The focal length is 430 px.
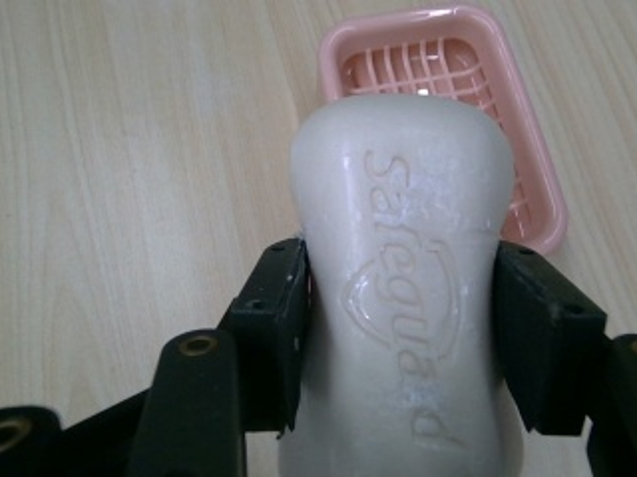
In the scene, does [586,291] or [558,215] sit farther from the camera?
[586,291]

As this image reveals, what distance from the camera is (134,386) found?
187 millimetres

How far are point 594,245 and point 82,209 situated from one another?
237mm

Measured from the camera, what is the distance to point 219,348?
0.225 ft

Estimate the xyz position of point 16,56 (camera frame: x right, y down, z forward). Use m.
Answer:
(-0.150, -0.091, 0.227)

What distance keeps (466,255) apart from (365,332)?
0.081 feet

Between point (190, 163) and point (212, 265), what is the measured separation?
0.05 meters

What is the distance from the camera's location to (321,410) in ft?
0.27

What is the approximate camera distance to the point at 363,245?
80 mm

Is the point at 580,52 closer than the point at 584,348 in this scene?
No

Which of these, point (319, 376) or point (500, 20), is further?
point (500, 20)

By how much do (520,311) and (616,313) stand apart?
0.475 feet

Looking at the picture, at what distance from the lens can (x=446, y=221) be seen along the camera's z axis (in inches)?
3.15

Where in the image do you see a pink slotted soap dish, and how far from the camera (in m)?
(450, 60), 0.194 m

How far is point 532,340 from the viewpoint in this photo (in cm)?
7.3

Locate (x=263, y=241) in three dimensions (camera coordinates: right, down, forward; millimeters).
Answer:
(-24, 1, 199)

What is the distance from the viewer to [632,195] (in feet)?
0.64

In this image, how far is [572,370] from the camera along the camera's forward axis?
67mm
